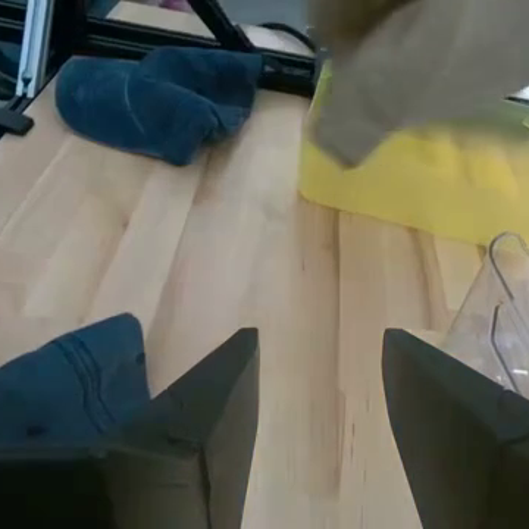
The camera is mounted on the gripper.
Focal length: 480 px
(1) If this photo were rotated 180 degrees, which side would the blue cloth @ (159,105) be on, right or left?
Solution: right
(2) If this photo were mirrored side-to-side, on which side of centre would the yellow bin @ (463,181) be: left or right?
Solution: left
